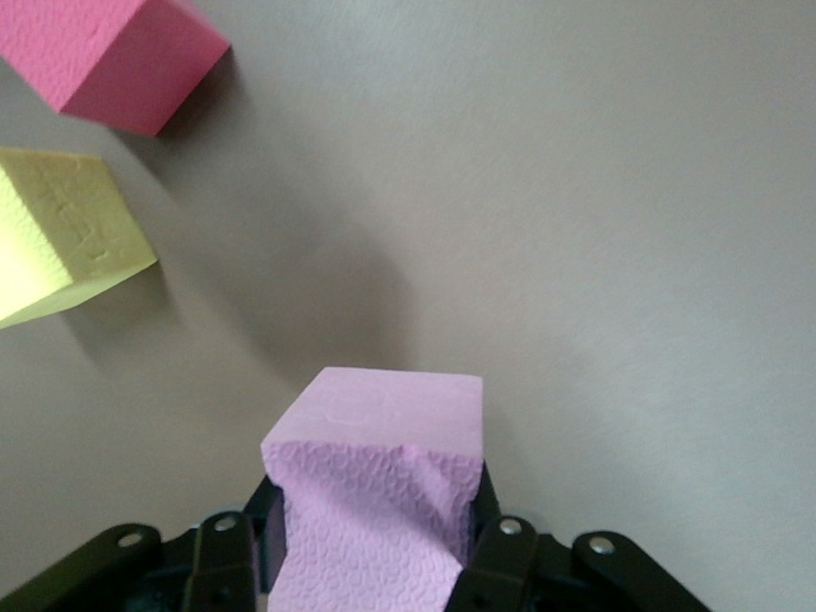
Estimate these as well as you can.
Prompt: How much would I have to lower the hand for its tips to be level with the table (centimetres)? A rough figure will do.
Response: 10 cm

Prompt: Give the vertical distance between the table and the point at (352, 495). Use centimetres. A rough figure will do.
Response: 14 cm

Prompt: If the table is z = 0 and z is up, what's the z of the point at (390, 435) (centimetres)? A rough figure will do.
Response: 13 cm

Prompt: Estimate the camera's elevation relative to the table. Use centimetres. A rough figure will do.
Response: 25 cm

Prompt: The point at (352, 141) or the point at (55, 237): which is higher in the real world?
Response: the point at (55, 237)

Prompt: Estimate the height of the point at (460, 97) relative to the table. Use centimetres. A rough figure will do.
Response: 0 cm

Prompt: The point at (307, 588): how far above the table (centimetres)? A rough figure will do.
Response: 14 cm

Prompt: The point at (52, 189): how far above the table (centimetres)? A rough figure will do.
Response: 4 cm

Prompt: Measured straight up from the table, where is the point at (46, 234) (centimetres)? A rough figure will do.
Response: 6 cm

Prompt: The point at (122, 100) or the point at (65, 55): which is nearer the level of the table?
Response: the point at (122, 100)

